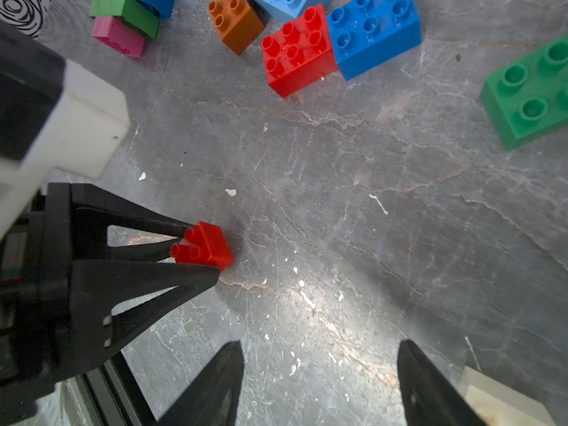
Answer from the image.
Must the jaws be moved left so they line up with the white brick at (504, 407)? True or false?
false

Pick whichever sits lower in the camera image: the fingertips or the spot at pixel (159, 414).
the spot at pixel (159, 414)

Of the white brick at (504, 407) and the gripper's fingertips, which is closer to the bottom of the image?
the white brick at (504, 407)

